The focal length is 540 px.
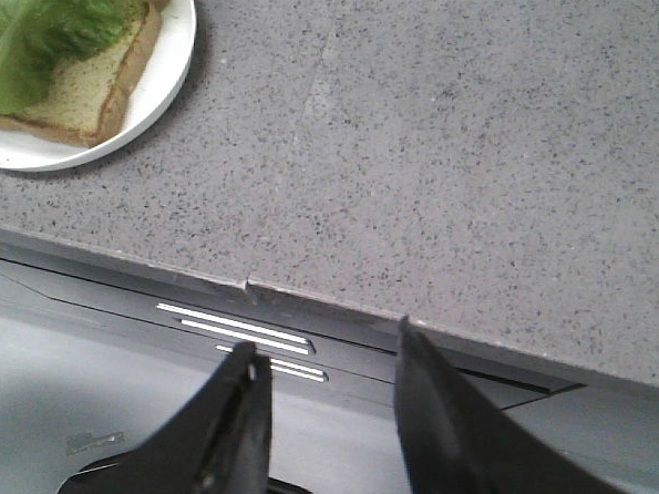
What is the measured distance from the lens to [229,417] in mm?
84

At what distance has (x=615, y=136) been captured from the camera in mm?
316

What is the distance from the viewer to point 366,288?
294 millimetres

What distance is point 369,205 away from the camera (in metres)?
0.310

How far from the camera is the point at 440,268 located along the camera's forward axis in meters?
0.295

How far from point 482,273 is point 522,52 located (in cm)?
14.8

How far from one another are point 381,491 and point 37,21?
988 millimetres

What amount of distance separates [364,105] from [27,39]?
0.204 meters

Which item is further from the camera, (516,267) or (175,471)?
(516,267)

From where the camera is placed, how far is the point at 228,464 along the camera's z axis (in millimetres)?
79

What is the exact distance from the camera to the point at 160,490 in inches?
2.57

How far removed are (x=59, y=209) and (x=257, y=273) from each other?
0.126m

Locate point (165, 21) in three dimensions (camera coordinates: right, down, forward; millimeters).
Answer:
(-108, -149, 355)

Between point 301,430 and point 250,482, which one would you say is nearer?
point 250,482

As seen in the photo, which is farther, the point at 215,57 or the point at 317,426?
the point at 317,426

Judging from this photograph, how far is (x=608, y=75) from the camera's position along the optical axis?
13.02 inches

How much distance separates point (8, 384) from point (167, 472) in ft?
4.131

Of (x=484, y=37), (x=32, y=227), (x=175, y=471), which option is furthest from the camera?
(x=484, y=37)

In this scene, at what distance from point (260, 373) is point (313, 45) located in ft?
0.958

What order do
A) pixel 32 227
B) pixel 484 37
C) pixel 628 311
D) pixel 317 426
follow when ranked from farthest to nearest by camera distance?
pixel 317 426, pixel 484 37, pixel 32 227, pixel 628 311

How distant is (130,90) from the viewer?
1.089 ft

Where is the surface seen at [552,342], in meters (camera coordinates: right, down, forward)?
(0.111, 0.048, 0.279)

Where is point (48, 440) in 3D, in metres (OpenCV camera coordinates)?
(-0.555, 0.381, 1.090)
